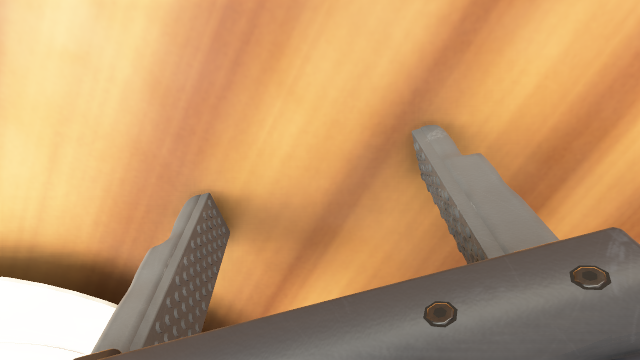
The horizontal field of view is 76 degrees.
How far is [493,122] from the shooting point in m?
0.146

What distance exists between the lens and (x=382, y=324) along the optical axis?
6.1 cm

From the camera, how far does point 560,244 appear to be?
6.3 centimetres

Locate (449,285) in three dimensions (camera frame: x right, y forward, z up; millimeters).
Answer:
(20, 63, -16)

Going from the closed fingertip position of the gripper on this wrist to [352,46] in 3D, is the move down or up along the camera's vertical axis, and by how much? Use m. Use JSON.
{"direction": "up", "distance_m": 0.045}

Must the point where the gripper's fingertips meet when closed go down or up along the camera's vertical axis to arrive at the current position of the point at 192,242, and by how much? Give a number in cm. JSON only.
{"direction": "down", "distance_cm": 1.8}

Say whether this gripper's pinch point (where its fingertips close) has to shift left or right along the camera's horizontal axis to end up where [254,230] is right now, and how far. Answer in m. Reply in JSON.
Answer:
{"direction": "left", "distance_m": 0.025}

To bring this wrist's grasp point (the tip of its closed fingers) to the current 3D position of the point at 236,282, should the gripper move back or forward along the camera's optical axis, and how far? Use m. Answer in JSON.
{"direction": "forward", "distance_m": 0.022}

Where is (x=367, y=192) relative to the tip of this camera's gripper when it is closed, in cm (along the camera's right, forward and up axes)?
(2.0, 0.2, -0.3)

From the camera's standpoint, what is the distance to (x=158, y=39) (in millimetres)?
131

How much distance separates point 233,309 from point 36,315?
0.077 metres

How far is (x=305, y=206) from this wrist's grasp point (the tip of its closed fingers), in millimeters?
11

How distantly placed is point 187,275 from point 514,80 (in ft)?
0.403

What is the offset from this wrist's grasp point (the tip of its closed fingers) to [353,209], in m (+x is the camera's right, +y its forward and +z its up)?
(0.015, 0.006, -0.010)

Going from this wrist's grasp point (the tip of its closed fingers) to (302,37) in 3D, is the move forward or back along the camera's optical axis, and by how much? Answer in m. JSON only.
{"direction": "back", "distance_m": 0.025}

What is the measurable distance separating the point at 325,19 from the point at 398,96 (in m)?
0.035

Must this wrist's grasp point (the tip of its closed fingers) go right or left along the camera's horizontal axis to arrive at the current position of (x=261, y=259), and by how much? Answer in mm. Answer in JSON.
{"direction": "left", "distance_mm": 23}

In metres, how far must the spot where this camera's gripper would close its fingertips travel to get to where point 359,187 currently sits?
0.017

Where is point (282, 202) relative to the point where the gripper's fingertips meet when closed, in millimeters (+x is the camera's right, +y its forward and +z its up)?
(-13, 4, -7)

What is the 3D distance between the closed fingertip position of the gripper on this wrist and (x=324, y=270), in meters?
0.042
